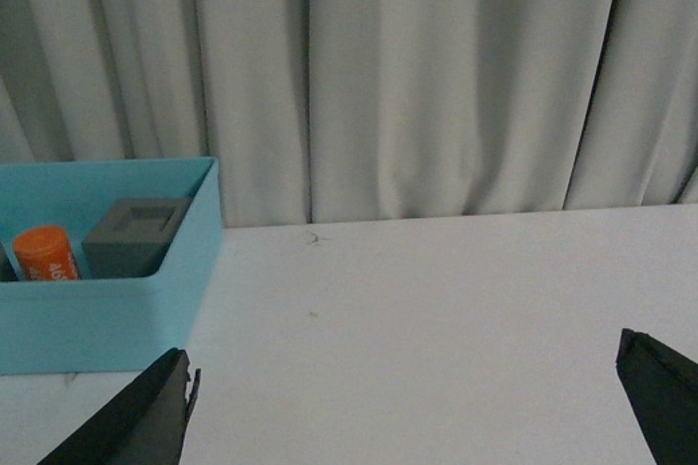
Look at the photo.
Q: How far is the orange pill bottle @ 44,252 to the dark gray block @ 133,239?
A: The actual distance between the orange pill bottle @ 44,252 and the dark gray block @ 133,239 is close to 7.8 centimeters.
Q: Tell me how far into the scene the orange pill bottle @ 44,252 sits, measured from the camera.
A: The range from the camera to the orange pill bottle @ 44,252 is 47.3 centimeters.
